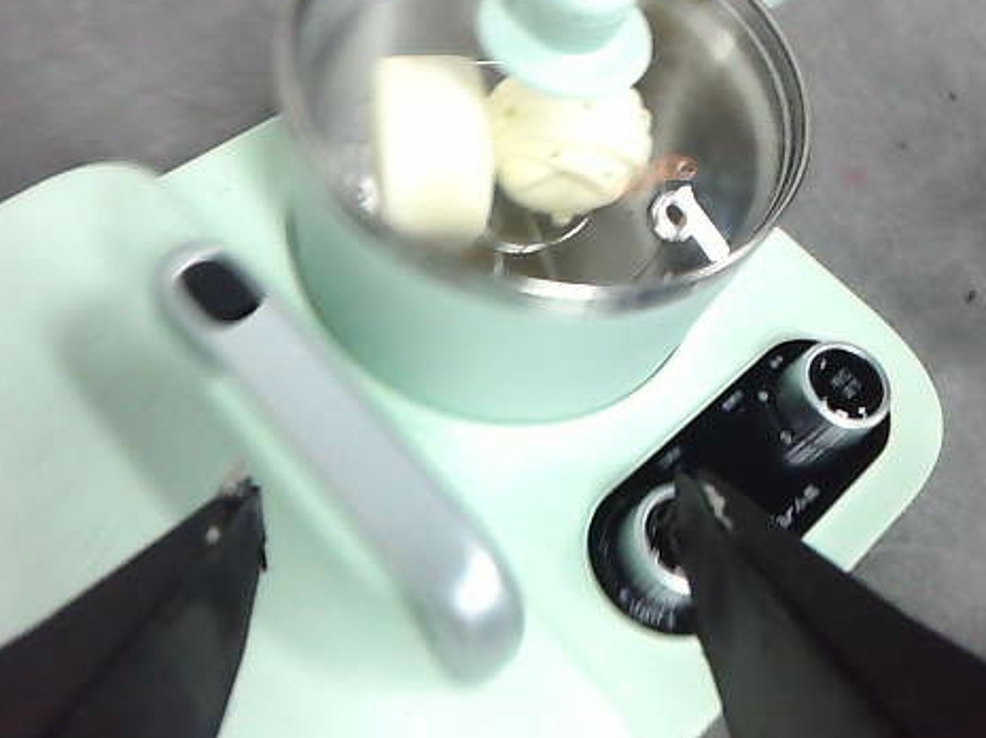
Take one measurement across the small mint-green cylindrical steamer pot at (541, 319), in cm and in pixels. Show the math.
Real span ≈ 14.9 cm
Edge pixels: (292, 142), (803, 169)
Apparent span = √((803 − 292)² + (169 − 142)²) = 512 px
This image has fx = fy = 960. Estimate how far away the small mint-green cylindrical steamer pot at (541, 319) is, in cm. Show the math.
Depth = focal length × real span ÷ apparent span = 960 × 14.9 ÷ 512 = 27.9 cm
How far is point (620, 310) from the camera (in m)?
0.257
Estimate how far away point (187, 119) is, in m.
0.438
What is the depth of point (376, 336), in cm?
30.2
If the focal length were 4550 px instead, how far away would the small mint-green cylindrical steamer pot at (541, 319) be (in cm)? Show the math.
Depth = focal length × real span ÷ apparent span = 4550 × 14.9 ÷ 512 = 132.4 cm
